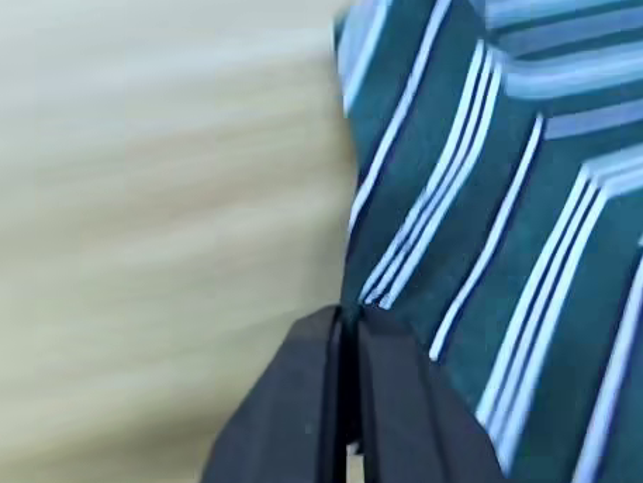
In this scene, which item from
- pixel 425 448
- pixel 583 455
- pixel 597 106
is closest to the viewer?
pixel 425 448

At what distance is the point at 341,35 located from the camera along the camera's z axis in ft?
0.535

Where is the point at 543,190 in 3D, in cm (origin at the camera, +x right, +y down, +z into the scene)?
(6.6, -1.5, 13.1)

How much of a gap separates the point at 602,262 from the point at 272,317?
96 mm

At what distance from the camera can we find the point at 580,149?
138 millimetres

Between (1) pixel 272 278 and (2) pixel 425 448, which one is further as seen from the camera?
(1) pixel 272 278

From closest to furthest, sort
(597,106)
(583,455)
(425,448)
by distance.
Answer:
(425,448) → (583,455) → (597,106)

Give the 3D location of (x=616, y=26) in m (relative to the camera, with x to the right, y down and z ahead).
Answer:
(0.101, -0.073, 0.157)

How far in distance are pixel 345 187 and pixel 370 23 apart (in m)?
0.055

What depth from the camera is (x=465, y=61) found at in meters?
0.145

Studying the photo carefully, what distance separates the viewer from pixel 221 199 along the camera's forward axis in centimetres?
13.5

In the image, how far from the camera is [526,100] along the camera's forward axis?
0.470 ft

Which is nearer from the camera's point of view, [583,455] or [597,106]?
[583,455]

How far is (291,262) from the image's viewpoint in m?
0.127

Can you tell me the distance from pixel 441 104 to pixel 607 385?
92 millimetres

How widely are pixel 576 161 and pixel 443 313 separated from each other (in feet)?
0.221

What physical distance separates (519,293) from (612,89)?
0.264 ft

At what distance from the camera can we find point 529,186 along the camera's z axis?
131mm

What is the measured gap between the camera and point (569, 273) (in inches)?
4.77

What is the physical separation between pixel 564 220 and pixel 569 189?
0.011 meters

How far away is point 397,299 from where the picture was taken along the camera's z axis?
0.112 m

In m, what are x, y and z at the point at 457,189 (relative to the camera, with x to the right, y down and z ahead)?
(0.040, -0.015, 0.128)
